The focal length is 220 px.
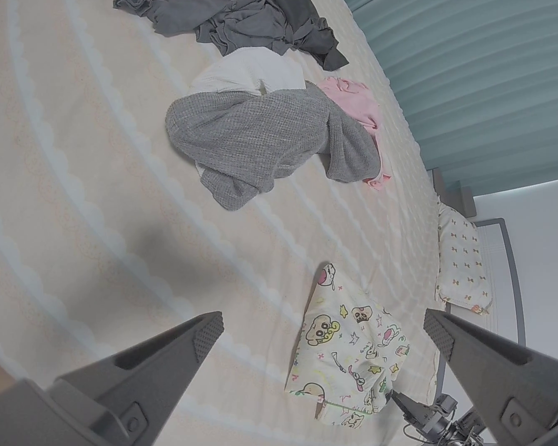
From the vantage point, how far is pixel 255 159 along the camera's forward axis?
230 mm

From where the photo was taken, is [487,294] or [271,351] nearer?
[271,351]

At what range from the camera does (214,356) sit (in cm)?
20.9

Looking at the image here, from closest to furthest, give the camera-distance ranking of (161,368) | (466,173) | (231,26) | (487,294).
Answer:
(161,368)
(231,26)
(487,294)
(466,173)

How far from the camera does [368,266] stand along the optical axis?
43.0 cm

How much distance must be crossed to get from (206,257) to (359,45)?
3.342ft

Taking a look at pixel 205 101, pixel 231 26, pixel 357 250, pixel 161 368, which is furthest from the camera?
pixel 357 250

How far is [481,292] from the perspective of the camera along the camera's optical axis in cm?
81.1

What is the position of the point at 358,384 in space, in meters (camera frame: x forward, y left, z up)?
(0.291, -0.117, -0.270)

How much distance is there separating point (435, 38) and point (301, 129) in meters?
1.31

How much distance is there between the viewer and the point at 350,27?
69.4 cm

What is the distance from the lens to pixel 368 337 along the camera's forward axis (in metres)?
0.34

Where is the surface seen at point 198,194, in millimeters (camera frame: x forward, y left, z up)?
(232, 88, 30)

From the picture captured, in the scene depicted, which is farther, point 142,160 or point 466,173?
point 466,173

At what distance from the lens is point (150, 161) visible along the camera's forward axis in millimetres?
200

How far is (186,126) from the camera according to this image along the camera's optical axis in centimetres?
18.0

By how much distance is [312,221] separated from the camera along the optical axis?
0.34 metres

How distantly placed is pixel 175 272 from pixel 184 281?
1.2 centimetres

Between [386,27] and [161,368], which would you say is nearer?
[161,368]

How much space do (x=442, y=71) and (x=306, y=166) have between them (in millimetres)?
1278

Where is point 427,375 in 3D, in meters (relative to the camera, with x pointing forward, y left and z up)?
(0.643, -0.570, -0.652)

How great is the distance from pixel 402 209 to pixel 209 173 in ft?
2.12

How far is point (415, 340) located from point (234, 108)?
2.629 ft
